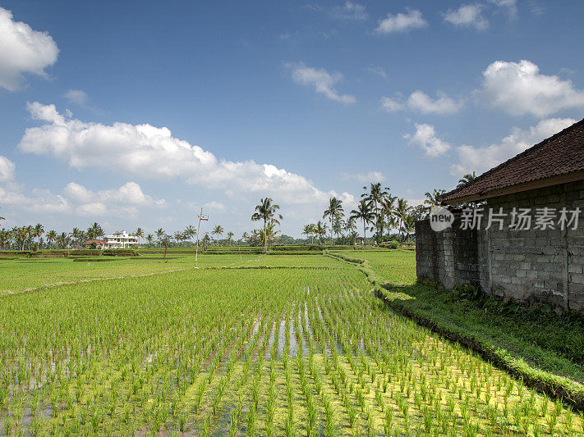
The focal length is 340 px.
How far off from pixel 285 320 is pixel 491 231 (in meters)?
5.49

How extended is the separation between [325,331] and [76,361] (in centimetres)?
428

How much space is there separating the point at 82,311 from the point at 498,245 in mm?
10333

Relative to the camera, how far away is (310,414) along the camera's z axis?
10.9 ft

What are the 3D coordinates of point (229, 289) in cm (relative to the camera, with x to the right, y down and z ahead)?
(-230, 264, 1261)

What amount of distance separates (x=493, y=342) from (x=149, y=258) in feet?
137

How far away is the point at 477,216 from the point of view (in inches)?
362

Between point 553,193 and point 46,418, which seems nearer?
point 46,418

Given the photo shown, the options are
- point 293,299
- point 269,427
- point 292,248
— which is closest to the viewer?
point 269,427

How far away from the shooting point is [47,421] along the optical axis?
333cm

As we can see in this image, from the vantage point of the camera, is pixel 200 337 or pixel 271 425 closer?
pixel 271 425

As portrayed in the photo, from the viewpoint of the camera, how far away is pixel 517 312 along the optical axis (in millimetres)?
7309

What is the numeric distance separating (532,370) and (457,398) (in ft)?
3.68

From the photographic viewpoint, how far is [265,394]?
403cm

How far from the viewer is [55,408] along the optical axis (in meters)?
3.51

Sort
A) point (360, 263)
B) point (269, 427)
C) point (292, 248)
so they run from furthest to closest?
1. point (292, 248)
2. point (360, 263)
3. point (269, 427)

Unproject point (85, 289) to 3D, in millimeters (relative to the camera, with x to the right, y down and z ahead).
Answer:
(-7835, 2693, 12879)

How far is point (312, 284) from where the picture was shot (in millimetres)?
14462

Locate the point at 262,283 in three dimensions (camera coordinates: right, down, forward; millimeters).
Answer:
(-1269, 2776, 14642)

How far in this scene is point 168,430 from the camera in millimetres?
3194

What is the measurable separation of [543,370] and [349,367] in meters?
2.37

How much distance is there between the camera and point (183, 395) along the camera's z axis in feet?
12.8
